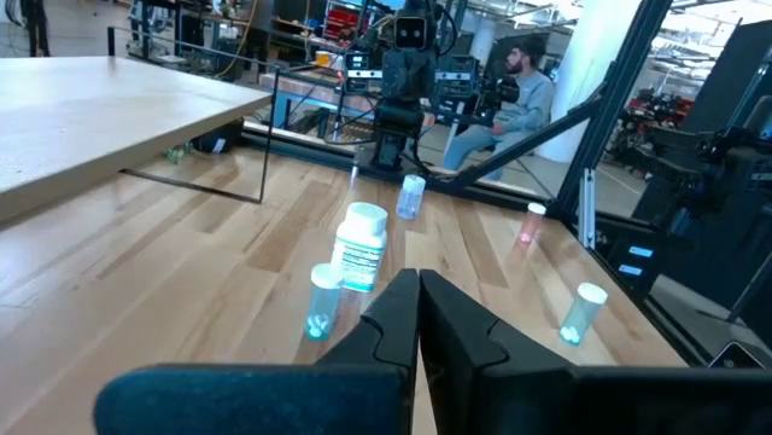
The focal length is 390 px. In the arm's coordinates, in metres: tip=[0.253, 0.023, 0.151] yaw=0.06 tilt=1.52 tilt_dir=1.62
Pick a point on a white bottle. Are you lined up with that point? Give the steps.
White bottle: pixel (360, 236)
Going straight down, the gripper lands: below the picture
Gap right in the picture ≈ -0.015 m
Gap up in the picture ≈ 0.246 m
Picture right, in the arm's axes = (cos(yaw), sin(yaw)) = (cos(0.06), sin(0.06)) = (0.998, 0.060)
Picture up, in the arm's axes = (-sin(yaw), cos(yaw)) = (-0.060, 0.998)
Move = gap right · picture right + gap up · picture up = -0.015 · (0.998, 0.060) + 0.246 · (-0.060, 0.998) = (-0.030, 0.245) m
New position = tip + move = (0.253, 0.023) + (-0.030, 0.245) = (0.223, 0.268) m
Length of the move = √((-0.030)² + 0.245²) = 0.247 m
Lined up (within 0.02 m)? 0.247 ≥ 0.02, so no
